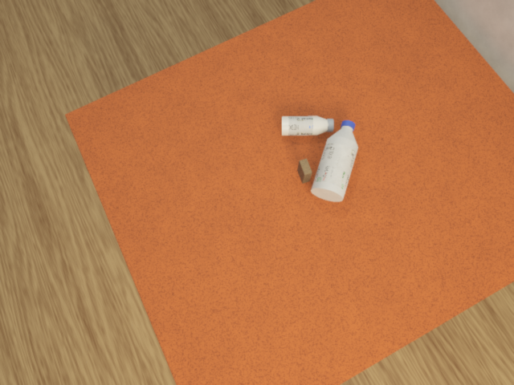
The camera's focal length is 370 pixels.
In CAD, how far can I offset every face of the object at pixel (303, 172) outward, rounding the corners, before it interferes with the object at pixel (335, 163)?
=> 1 cm
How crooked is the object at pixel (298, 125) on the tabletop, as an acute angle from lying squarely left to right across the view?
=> 0 deg
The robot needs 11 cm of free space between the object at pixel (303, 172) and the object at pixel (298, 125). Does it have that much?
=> no
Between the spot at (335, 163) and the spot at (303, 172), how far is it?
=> 7 cm
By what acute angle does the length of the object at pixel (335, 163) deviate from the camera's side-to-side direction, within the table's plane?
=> 71 deg
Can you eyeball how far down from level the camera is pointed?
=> 73 deg
